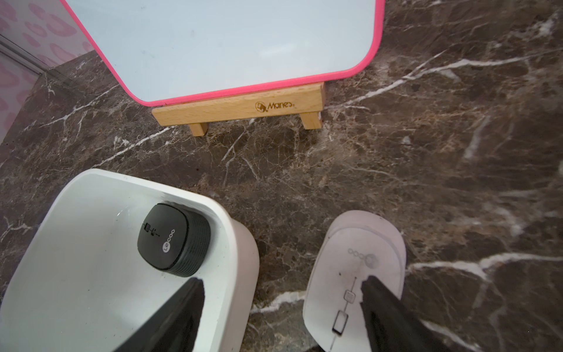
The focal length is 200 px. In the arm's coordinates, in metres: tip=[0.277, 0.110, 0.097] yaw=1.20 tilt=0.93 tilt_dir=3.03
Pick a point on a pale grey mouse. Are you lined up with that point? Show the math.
Pale grey mouse: pixel (354, 275)
Going straight down, the gripper lands at: (307, 283)
Error right in the picture ≈ 0.033 m
Error up in the picture ≈ 0.005 m
Picture right, in the arm's axes = (cos(yaw), sin(yaw)) = (cos(1.20), sin(1.20)) = (0.362, 0.932)
Picture up, in the arm's axes = (-sin(yaw), cos(yaw)) = (-0.932, 0.362)
Move = error right × picture right + error up × picture up = 0.033 × (0.362, 0.932) + 0.005 × (-0.932, 0.362) = (0.007, 0.033) m
New position = tip + move = (0.277, 0.110) + (0.007, 0.033) = (0.284, 0.143) m
Distance to move = √(0.007² + 0.033²) = 0.034 m
Lined up (within 0.02 m)? 0.034 ≥ 0.02, so no
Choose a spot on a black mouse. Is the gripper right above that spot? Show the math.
Black mouse: pixel (172, 241)
Going straight down, the gripper lands at: (307, 283)
Error right in the picture ≈ -0.127 m
Error up in the picture ≈ 0.032 m
Picture right, in the arm's axes = (cos(yaw), sin(yaw)) = (cos(1.20), sin(1.20)) = (0.362, 0.932)
Picture up, in the arm's axes = (-sin(yaw), cos(yaw)) = (-0.932, 0.362)
Move = error right × picture right + error up × picture up = -0.127 × (0.362, 0.932) + 0.032 × (-0.932, 0.362) = (-0.076, -0.107) m
New position = tip + move = (0.277, 0.110) + (-0.076, -0.107) = (0.201, 0.003) m
Distance to move = √((-0.076)² + (-0.107)²) = 0.131 m
Lined up (within 0.02 m)? 0.131 ≥ 0.02, so no
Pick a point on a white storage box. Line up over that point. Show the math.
White storage box: pixel (75, 183)
Going straight down, the gripper lands at: (307, 283)
Error right in the picture ≈ -0.250 m
Error up in the picture ≈ 0.092 m
Picture right, in the arm's axes = (cos(yaw), sin(yaw)) = (cos(1.20), sin(1.20)) = (0.362, 0.932)
Picture up, in the arm's axes = (-sin(yaw), cos(yaw)) = (-0.932, 0.362)
Move = error right × picture right + error up × picture up = -0.250 × (0.362, 0.932) + 0.092 × (-0.932, 0.362) = (-0.176, -0.200) m
New position = tip + move = (0.277, 0.110) + (-0.176, -0.200) = (0.101, -0.090) m
Distance to move = √((-0.176)² + (-0.200)²) = 0.266 m
Lined up to begin with (within 0.02 m)? 0.266 ≥ 0.02, so no
